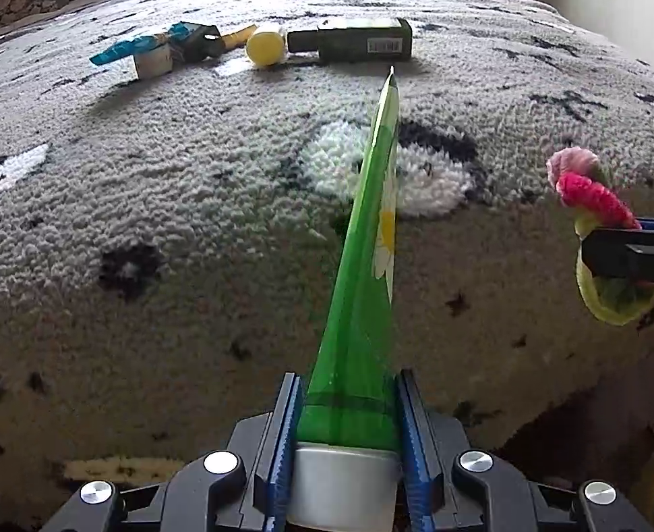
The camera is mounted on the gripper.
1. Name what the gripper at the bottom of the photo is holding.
A green tube with a pale cap
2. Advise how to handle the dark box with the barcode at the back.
Grip its sides gently without crushing it.
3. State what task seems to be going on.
Objects are being picked up and moved around on a fluffy patterned surface.
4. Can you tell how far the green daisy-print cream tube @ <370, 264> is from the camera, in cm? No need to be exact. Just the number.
11
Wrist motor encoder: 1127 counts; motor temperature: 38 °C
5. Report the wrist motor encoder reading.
The wrist motor encoder reads 1127 counts.
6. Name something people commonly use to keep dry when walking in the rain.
An umbrella
